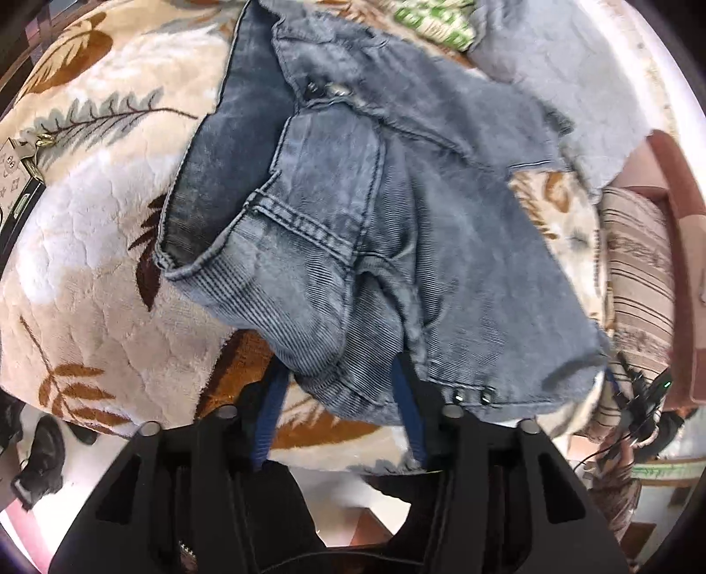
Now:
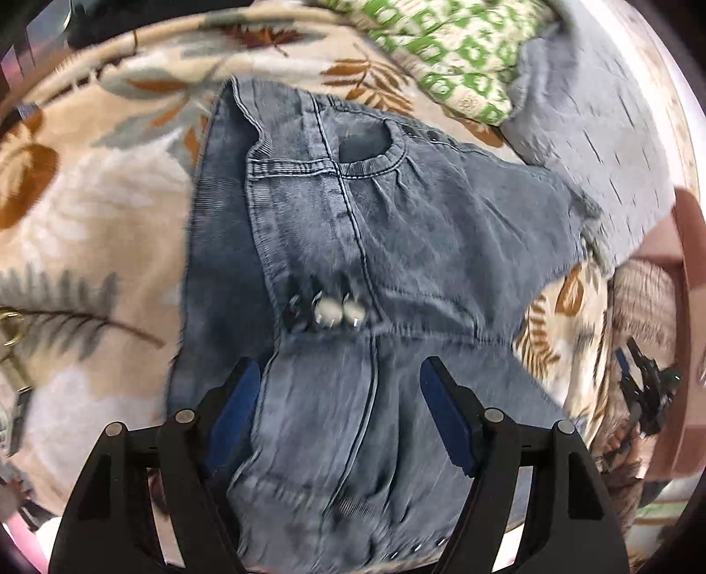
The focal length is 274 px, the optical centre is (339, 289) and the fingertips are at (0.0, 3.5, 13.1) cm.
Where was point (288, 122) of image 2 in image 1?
[298, 19]
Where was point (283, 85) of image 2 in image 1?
[292, 2]
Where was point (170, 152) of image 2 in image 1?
[209, 34]
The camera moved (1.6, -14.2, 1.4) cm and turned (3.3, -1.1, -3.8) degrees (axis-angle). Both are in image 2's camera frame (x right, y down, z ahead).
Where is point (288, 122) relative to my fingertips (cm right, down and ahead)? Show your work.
Match in image 1: (298, 19)
Lens distortion: too large to triangulate
Depth by eye ≈ 16.9 cm
Right of the camera ≈ -3.7 cm
Down from the camera ≈ -12.1 cm
From the fingertips = (right, down, depth) - fingertips = (-3.7, -12.1, 16.9) - (0.0, 3.5, 13.1) = (-3.7, -15.6, 3.8) cm
Between the fingers? no
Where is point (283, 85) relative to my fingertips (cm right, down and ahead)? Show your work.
Match in image 1: (292, 2)
Lens distortion: too large to triangulate
Depth by eye ≈ 16.8 cm
Right of the camera ≈ -4.5 cm
Down from the camera ≈ -16.1 cm
From the fingertips = (right, down, depth) - fingertips = (-4.5, -16.1, 16.8) - (0.0, 3.5, 13.1) = (-4.5, -19.6, 3.7) cm
Between the fingers? no
